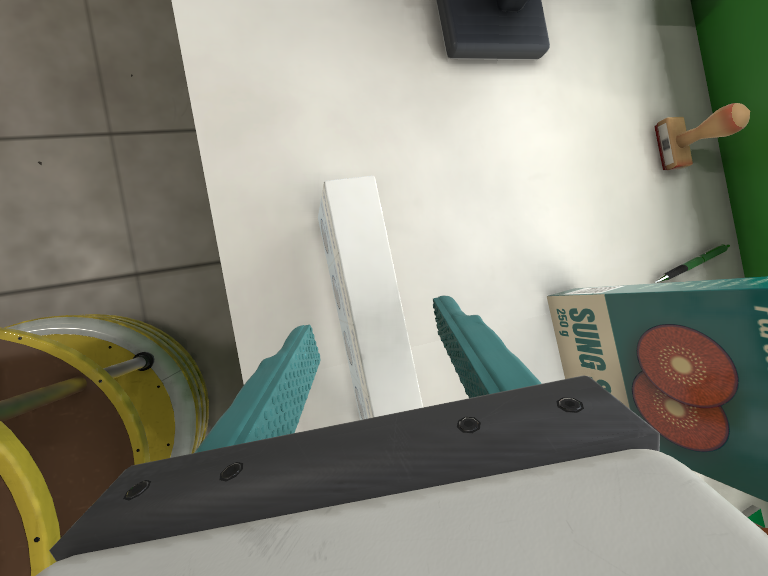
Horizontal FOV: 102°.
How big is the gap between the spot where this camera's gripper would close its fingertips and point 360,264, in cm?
4.6

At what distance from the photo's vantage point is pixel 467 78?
33.0 cm

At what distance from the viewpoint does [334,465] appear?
0.061m

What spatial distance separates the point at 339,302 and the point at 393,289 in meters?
0.061

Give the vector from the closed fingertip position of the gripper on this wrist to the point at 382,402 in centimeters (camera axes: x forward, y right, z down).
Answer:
(1.9, 0.4, 5.0)

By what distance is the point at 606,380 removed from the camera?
0.956ft

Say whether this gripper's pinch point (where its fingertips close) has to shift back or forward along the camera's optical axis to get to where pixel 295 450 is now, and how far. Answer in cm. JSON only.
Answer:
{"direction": "back", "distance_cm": 11.7}

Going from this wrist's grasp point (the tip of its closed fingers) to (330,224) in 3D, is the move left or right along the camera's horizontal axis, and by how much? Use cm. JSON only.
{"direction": "left", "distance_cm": 3.1}

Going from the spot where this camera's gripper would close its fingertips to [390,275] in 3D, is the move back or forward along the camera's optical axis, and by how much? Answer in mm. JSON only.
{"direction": "forward", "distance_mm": 25}

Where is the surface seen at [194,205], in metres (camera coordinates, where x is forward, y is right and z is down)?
(1.027, -0.624, -0.272)

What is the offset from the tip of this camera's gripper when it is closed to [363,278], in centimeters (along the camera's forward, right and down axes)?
(2.0, -0.8, -3.1)

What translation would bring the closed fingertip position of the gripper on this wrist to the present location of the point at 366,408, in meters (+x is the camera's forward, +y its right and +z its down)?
(0.039, -0.007, 0.062)

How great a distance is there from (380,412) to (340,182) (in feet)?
0.498

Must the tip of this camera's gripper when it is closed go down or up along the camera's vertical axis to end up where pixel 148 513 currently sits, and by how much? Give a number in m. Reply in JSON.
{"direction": "down", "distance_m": 0.018}

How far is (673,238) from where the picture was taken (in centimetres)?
39.4

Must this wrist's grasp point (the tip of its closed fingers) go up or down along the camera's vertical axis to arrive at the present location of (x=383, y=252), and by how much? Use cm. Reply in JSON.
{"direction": "up", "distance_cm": 4.8}

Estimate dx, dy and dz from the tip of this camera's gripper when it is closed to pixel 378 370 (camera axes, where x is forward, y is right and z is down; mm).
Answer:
(19, 1, 29)

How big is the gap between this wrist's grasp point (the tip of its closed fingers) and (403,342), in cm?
3.3

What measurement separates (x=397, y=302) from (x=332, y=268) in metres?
0.070

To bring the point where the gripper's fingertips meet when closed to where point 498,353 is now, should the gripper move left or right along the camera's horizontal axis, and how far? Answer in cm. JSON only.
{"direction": "right", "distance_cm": 4.4}
